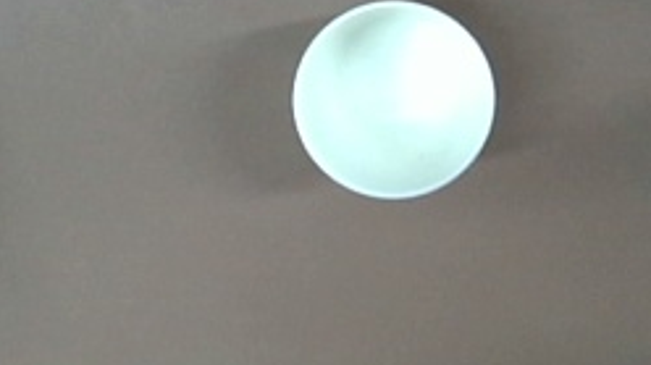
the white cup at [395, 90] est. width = 3.2 inches
